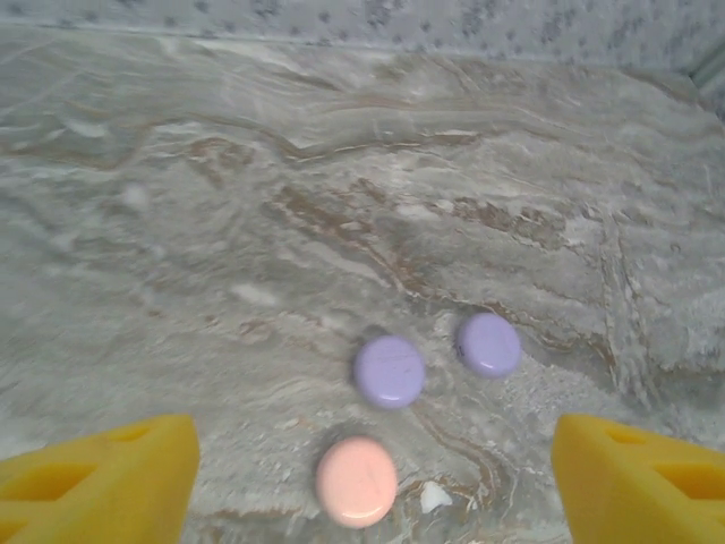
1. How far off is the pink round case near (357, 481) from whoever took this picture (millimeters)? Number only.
259
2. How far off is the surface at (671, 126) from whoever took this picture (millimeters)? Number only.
572
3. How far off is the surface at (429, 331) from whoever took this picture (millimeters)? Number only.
338
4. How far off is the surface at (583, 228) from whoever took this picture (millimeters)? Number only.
438
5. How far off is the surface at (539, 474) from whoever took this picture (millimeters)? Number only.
314
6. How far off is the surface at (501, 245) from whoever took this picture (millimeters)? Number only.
397
